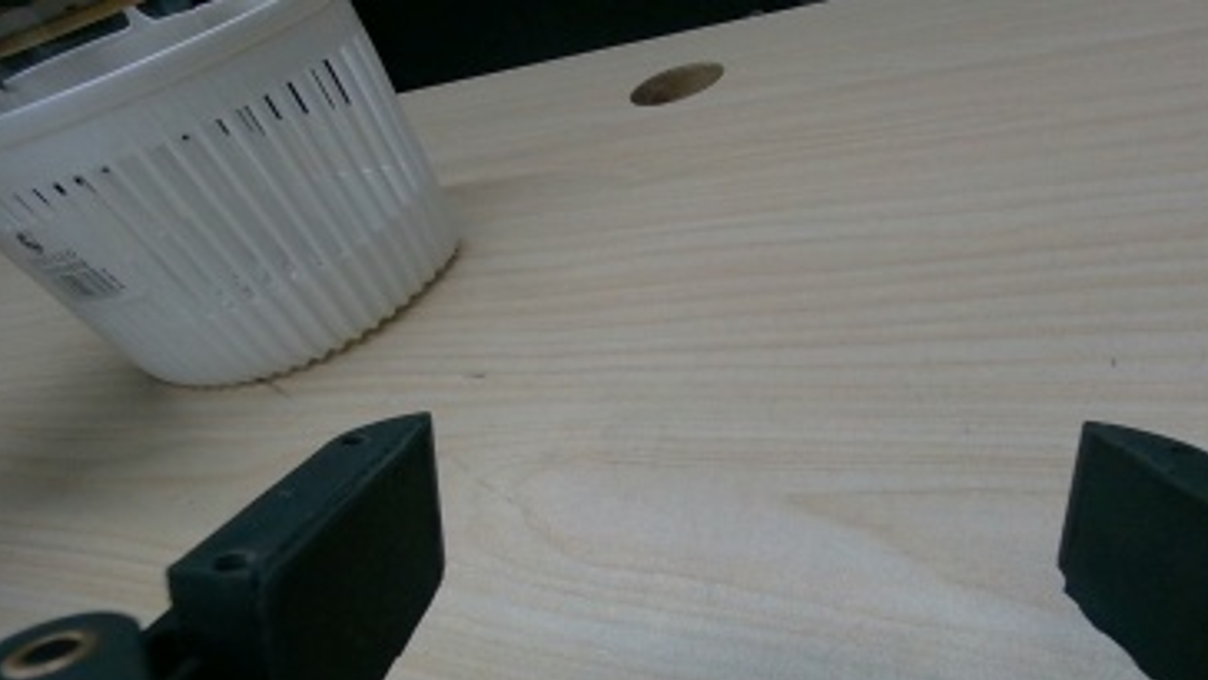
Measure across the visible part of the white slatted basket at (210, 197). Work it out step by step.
Actual size ≈ 12.5 cm
Edge pixels: (39, 278), (395, 100)
Size in the image = √((395 − 39)² + (278 − 100)²) = 398 px
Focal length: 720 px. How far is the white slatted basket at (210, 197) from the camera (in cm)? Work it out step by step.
Depth = focal length × actual size / size in the image = 720 × 12.5 / 398 = 22.6 cm
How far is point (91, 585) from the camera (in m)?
0.202
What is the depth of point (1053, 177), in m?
0.215
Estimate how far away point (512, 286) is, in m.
0.259
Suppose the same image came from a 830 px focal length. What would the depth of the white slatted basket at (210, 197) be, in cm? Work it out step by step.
Depth = focal length × actual size / size in the image = 830 × 12.5 / 398 = 26.1 cm
